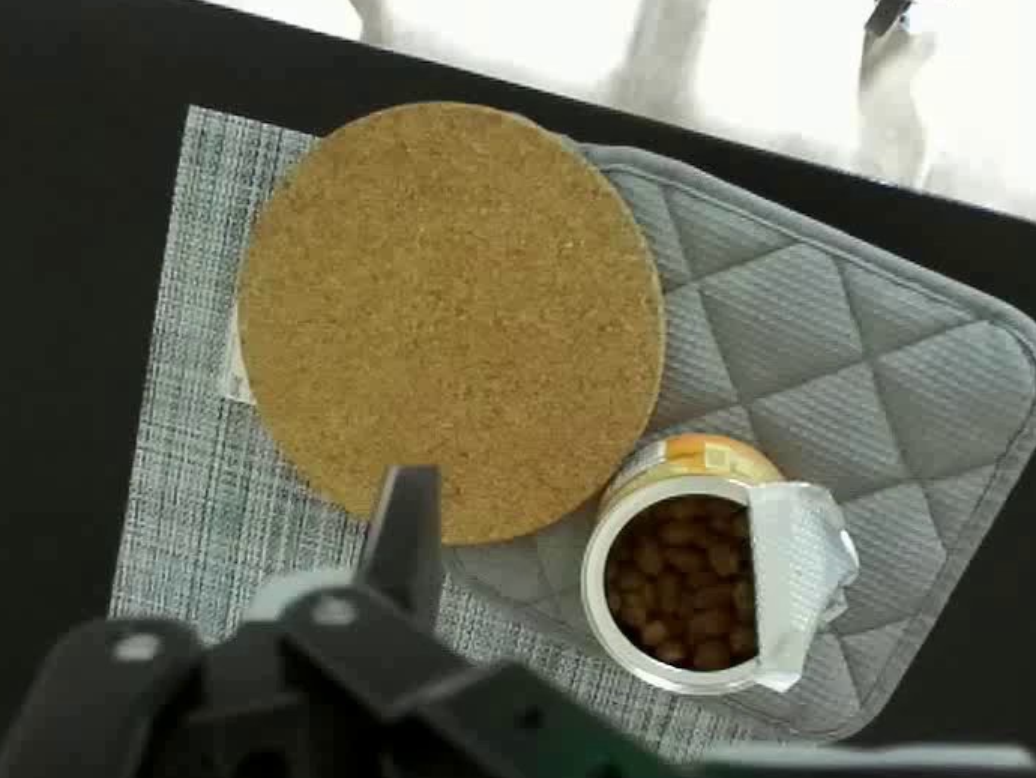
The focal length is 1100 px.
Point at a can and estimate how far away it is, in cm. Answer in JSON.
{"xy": [697, 464], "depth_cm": 40.6}
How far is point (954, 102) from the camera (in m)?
1.09
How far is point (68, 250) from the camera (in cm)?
49.5
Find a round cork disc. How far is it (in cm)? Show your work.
Position in the image: (449, 284)
Opposite edges: (246, 255), (658, 385)
Apparent size = √((658 − 246)² + (385 − 255)²) = 432 px
Actual size ≈ 18.0 cm
Distance = focal length × actual size / apparent size = 1100 × 18.0 / 432 = 45.8 cm
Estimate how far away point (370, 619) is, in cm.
11.3
